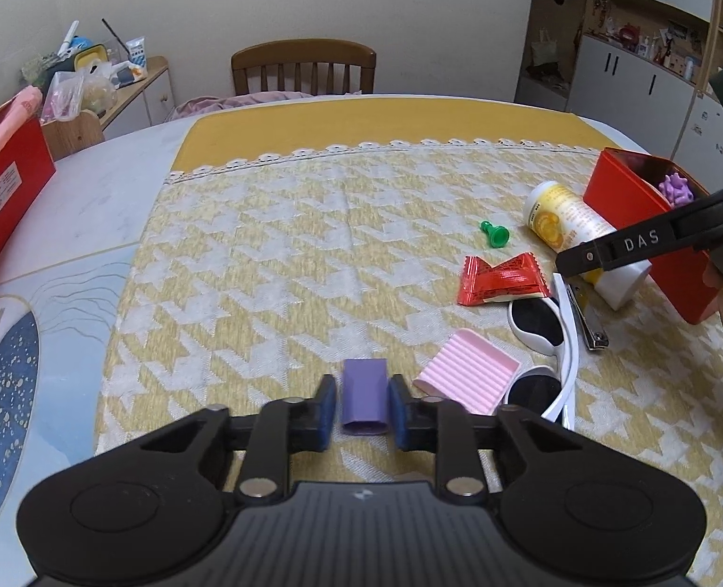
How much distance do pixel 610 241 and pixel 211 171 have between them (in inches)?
13.56

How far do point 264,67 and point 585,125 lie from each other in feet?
3.011

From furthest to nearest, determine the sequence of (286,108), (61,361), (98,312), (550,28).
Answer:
(550,28) > (286,108) > (98,312) > (61,361)

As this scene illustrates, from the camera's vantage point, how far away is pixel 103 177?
1.110 ft

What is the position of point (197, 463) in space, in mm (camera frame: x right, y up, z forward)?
(-35, -37, 64)

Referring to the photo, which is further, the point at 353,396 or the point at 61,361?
the point at 61,361

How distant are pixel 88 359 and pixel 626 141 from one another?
2.831 feet

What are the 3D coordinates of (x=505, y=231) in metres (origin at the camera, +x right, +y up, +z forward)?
(0.106, 0.046, 0.242)

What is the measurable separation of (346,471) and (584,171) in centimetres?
43.4

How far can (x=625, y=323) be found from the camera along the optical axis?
20.4cm

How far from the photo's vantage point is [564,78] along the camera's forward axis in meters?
2.185

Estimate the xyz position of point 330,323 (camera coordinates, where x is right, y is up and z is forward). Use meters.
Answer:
(-0.017, -0.017, 0.200)

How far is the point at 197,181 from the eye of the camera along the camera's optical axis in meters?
0.307

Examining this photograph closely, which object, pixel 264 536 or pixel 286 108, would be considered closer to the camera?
pixel 264 536

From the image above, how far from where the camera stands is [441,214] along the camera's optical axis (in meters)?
0.276

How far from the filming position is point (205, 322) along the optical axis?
0.197 m

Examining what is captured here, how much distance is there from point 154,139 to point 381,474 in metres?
0.496

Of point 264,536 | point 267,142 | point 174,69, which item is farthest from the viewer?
point 174,69

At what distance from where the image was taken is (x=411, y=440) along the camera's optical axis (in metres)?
0.098

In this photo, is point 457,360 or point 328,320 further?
point 328,320

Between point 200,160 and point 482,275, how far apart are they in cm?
31.2

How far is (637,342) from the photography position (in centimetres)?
19.3

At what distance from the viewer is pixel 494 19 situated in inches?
37.07
